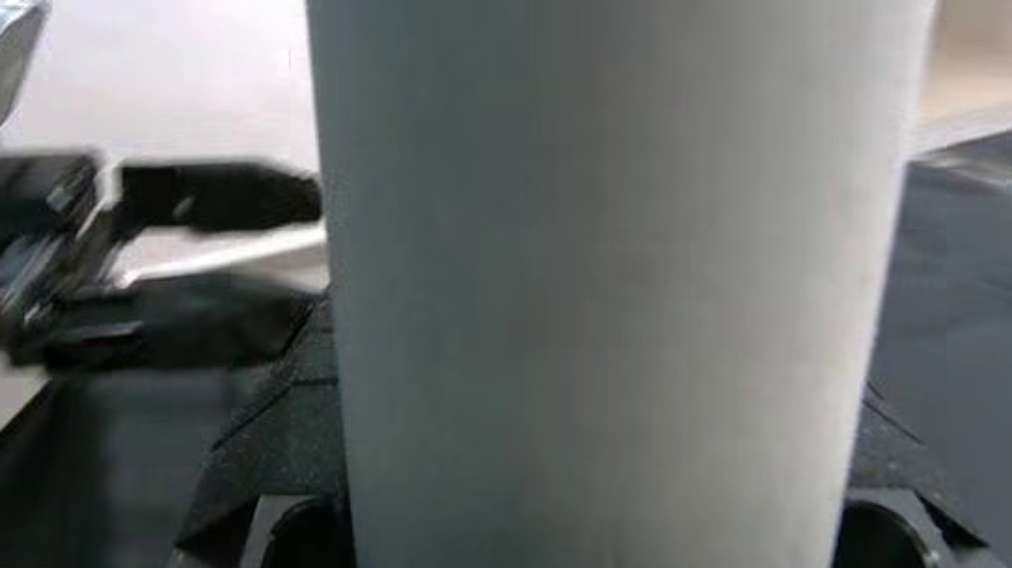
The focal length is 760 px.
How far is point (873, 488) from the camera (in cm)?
6.4
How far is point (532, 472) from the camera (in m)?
0.052
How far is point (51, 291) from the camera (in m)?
0.217
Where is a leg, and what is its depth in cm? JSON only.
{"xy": [621, 181], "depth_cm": 4.7}
